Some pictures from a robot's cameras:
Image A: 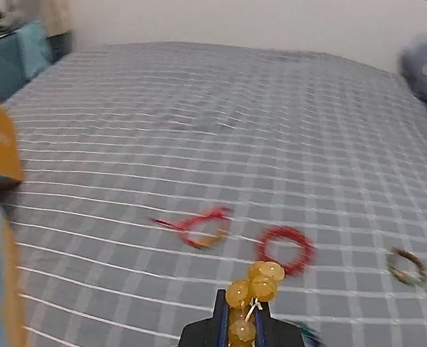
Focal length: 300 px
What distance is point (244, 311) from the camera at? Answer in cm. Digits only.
9.9
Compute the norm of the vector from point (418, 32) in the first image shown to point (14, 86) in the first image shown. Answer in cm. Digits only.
155.7
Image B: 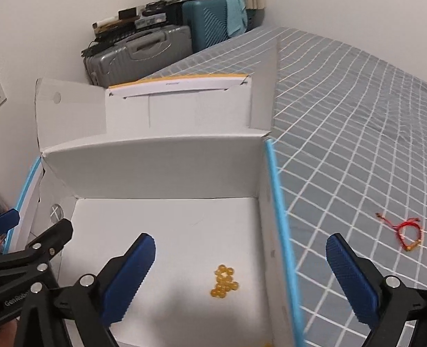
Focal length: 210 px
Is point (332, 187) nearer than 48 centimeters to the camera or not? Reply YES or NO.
YES
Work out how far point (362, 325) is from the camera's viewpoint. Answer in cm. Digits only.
16.5
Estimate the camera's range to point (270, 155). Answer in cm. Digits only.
20.6
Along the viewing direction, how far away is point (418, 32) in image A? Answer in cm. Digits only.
87.7
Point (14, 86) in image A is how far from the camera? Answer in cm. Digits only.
94.5
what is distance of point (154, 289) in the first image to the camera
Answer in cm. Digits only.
29.8
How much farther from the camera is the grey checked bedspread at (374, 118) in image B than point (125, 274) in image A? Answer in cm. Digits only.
14.5
